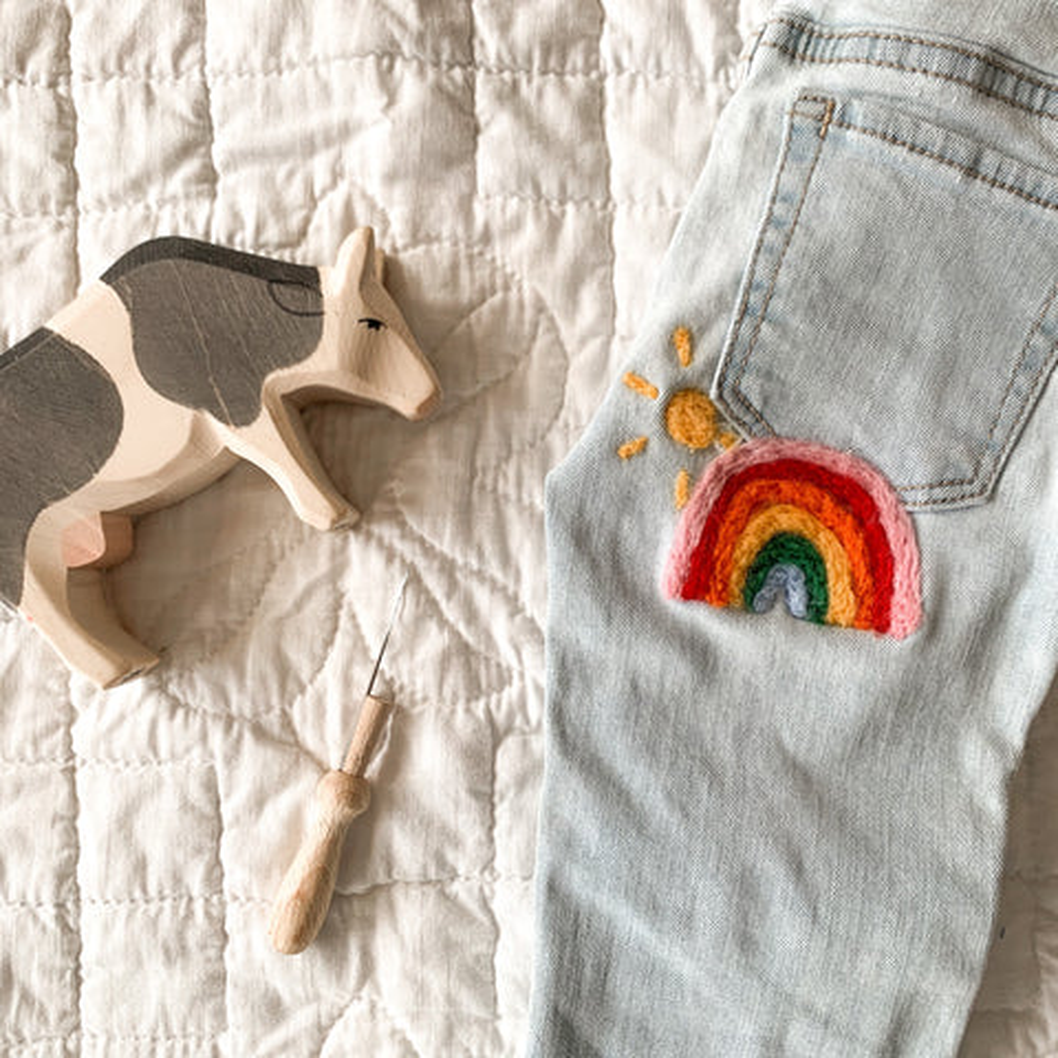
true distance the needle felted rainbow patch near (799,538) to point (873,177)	11.1 cm
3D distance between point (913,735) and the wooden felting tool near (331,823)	18.3 cm
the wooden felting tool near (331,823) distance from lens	62.2 cm
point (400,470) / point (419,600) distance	4.3 cm
